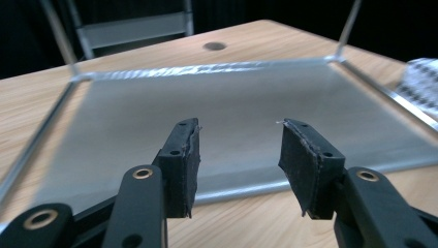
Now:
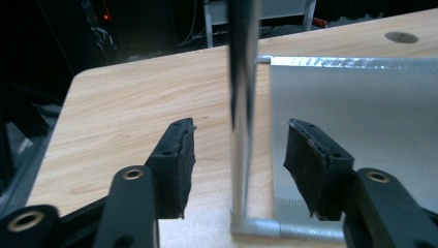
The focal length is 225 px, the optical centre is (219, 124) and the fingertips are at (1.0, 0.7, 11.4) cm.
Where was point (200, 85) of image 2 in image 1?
[10, 110]
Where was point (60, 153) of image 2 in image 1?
out of view
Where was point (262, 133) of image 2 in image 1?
[53, 148]
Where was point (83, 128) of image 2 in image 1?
out of view
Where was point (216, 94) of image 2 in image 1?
[25, 117]
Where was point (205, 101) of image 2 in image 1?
[9, 126]
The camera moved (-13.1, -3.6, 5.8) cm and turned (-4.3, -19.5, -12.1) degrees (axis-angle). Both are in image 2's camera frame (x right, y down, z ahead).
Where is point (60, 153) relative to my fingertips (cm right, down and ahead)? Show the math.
Match in image 1: out of view, so can't triangulate
Estimated depth ~ 23.8 cm
Right of the camera ~ -17.0 cm
Down from the camera ~ 3.1 cm
Offset = (right, down, depth) - fingertips = (-17.0, 3.1, 23.8) - (1.0, 0.7, 11.4) = (-18.0, 2.4, 12.4) cm
Would the fingertips close on that exact spot? no
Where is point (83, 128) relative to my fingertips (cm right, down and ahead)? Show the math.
Match in image 1: out of view, so can't triangulate
Estimated depth ~ 26.5 cm
Right of the camera ~ -16.2 cm
Down from the camera ~ 0.5 cm
Offset = (right, down, depth) - fingertips = (-16.2, 0.5, 26.5) - (1.0, 0.7, 11.4) = (-17.2, -0.2, 15.1) cm
Would the fingertips close on that exact spot? no
